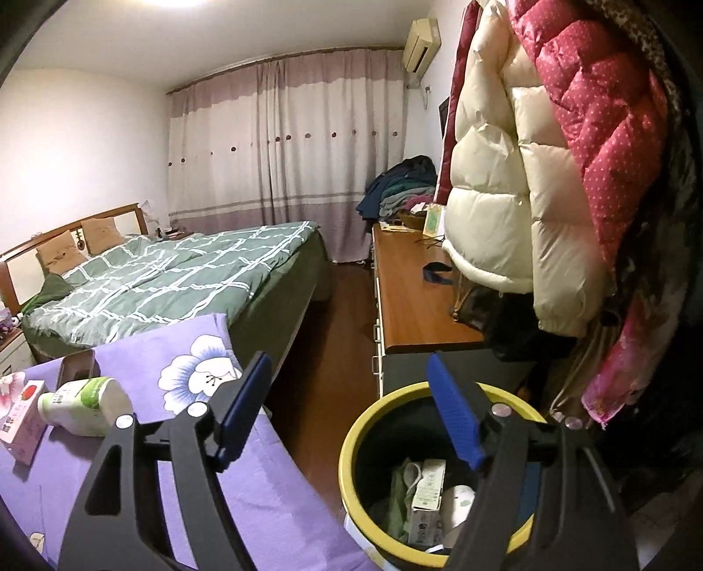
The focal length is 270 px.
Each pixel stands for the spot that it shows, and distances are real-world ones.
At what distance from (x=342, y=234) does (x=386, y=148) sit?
3.502ft

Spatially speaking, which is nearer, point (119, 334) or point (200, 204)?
point (119, 334)

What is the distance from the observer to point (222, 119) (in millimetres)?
2459

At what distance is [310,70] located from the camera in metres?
2.234

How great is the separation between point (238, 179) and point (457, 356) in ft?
9.760

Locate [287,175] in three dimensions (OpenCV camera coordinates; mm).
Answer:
(-667, -1218, 2704)

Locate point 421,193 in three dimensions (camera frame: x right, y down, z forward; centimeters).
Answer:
(58.1, -76.2, 204.0)

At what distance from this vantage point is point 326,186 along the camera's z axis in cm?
272.1

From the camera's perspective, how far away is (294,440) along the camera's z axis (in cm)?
97.3

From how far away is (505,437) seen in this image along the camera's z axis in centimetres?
5.8

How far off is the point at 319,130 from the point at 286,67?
92.4 centimetres

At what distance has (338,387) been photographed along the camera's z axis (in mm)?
1301

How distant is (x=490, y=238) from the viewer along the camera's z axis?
1.036ft

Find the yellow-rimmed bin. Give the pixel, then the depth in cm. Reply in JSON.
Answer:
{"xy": [351, 439], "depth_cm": 23.9}

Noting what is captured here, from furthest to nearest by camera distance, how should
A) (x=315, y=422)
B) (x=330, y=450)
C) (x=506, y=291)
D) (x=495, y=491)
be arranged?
(x=315, y=422) → (x=330, y=450) → (x=506, y=291) → (x=495, y=491)

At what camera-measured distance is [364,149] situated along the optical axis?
2.569 m

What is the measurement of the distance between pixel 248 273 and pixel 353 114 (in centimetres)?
228.3

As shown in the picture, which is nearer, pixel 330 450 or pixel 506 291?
pixel 506 291
